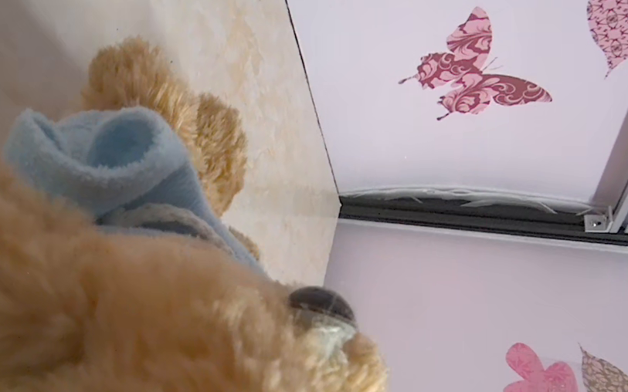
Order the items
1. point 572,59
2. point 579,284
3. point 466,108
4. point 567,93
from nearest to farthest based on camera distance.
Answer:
1. point 572,59
2. point 567,93
3. point 466,108
4. point 579,284

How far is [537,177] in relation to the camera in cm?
89.3

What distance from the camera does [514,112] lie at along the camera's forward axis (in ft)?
2.593

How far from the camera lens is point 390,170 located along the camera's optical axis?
3.095 feet

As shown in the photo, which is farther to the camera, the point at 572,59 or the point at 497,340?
the point at 497,340

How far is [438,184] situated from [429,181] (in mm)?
15

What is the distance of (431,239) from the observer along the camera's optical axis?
94.2 centimetres

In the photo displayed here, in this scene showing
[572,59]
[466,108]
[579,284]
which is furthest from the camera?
[579,284]

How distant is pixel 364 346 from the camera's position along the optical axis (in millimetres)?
106

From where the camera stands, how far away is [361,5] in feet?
2.219

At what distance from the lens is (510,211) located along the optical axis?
0.943m

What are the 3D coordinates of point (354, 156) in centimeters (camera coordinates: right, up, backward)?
(6.0, 5.9, -91.4)

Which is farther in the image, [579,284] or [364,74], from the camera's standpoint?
[579,284]

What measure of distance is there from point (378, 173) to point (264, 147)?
15.75 inches

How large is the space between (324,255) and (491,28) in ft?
1.232

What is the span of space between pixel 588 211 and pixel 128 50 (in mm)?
871

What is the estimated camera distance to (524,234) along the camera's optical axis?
3.008 ft

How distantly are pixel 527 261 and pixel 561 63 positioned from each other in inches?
12.40

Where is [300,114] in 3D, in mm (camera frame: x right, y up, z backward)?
(-24, 96, -692)

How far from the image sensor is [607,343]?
0.815m

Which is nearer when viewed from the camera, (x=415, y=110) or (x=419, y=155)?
(x=415, y=110)

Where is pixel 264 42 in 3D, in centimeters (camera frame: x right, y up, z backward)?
(-5.7, 14.9, -56.4)

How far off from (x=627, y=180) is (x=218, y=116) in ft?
2.370
